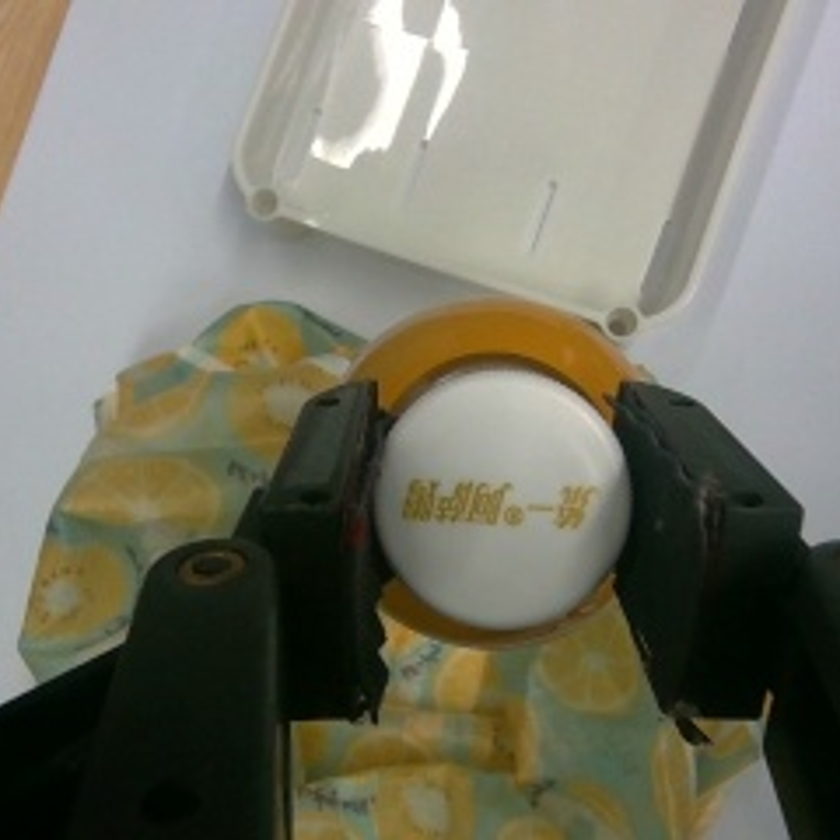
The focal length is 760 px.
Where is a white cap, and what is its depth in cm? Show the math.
Pixel: (502, 488)
Opposite edges: (502, 369), (502, 628)
Size in pixels = 628 - 369 = 259 px
Real size: about 3.2 cm
Distance from the camera = focal length * real size / size in pixels = 760 * 3.2 / 259 = 9.4 cm
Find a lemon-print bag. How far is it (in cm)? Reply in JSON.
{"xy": [523, 743], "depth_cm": 30.1}
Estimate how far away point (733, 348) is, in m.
0.340
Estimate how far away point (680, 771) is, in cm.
27.5
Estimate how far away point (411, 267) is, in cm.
35.9
